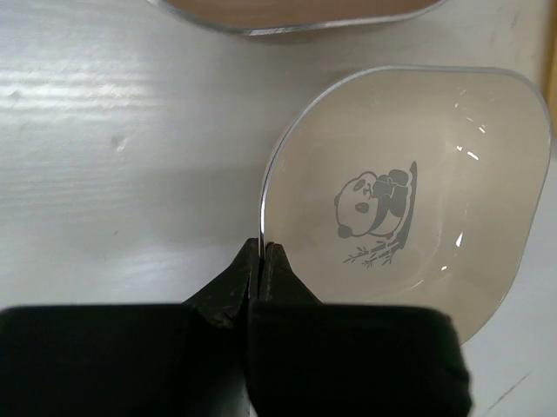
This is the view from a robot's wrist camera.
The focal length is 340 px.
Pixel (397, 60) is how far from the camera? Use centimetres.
Around 15.6 cm
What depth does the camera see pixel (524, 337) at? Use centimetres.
Around 25.1 cm
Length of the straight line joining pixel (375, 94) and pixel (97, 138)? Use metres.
Around 0.119 m
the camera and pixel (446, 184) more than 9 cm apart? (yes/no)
Yes
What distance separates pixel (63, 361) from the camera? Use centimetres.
Around 3.1 cm
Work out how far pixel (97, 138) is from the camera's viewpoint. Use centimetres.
Around 13.6 cm
